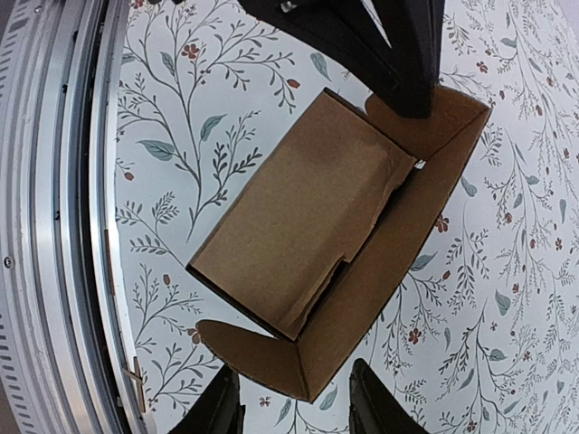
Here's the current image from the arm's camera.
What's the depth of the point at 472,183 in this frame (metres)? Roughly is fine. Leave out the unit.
0.27
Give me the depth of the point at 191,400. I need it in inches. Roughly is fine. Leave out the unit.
9
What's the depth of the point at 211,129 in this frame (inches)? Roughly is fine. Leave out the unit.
9
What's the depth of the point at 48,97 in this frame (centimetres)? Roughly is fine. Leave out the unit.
21
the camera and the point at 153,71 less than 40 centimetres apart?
yep
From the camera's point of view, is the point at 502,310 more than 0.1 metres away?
yep
